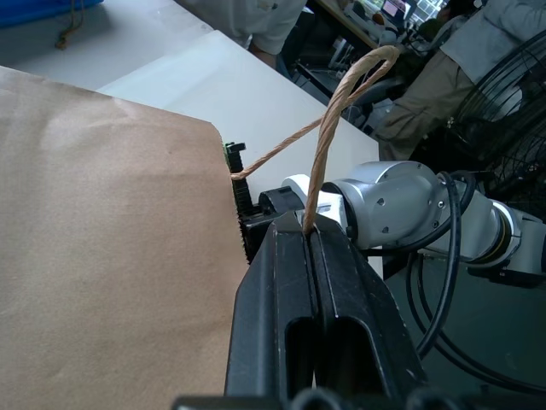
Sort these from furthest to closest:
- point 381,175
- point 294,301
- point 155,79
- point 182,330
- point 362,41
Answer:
point 362,41 > point 155,79 > point 381,175 > point 182,330 > point 294,301

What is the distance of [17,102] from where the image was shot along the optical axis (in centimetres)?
14.9

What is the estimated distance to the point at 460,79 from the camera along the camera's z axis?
100.7 centimetres

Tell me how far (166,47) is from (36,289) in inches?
17.59

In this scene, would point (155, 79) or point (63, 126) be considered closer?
point (63, 126)

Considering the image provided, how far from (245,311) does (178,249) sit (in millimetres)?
72

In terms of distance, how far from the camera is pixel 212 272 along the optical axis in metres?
0.129

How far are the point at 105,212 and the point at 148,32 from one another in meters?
0.436

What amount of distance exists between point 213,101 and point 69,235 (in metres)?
0.360

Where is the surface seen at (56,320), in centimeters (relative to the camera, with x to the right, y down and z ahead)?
(-6.5, 3.4, 10.1)

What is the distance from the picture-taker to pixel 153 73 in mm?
412

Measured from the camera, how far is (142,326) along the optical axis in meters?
0.106

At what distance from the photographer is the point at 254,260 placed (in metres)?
0.074

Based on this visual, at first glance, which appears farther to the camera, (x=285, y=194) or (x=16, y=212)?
(x=285, y=194)

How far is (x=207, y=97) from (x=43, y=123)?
314 millimetres

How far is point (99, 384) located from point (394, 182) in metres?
0.209

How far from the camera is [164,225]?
0.132 m

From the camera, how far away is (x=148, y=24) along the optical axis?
0.480 metres

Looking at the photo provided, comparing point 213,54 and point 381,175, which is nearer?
point 381,175

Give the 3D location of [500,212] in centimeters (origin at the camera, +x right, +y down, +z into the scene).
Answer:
(20.3, 0.4, 29.6)

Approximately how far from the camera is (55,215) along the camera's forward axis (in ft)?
0.397

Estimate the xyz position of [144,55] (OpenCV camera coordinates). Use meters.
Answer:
(-0.163, -0.194, 0.426)

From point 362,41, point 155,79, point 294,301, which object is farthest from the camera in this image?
point 362,41
